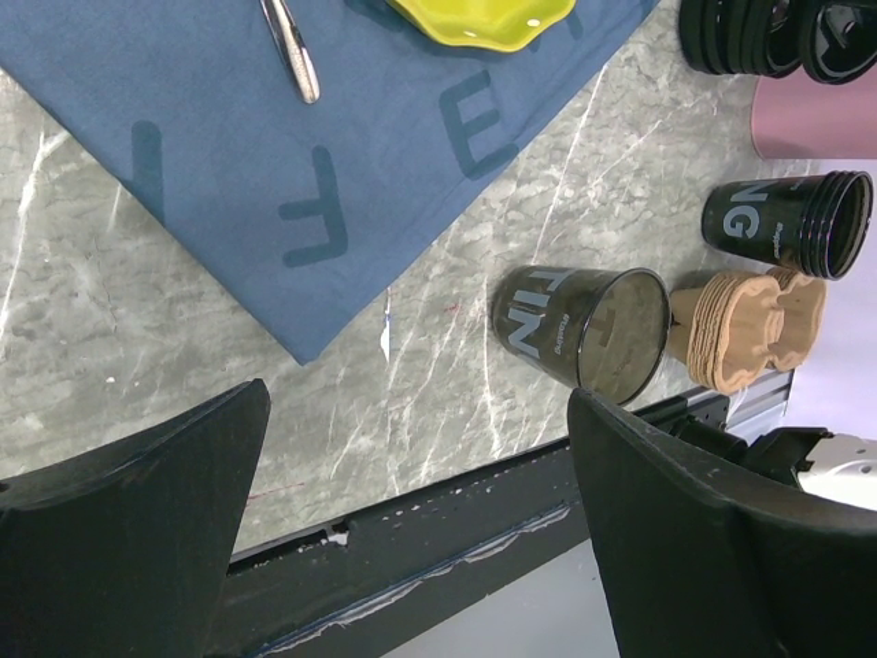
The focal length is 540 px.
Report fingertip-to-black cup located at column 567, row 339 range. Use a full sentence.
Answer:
The black cup located at column 567, row 339 is 18.0 centimeters away.
